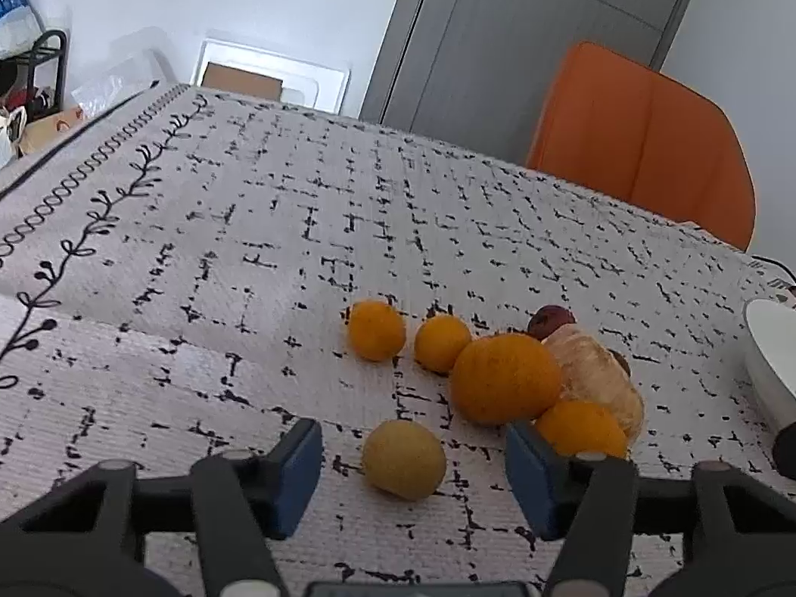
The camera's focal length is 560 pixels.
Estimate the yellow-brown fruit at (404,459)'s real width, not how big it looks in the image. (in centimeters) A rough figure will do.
3cm
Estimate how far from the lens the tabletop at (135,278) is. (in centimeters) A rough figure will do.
22cm
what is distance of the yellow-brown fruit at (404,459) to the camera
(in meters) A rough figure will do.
0.17m
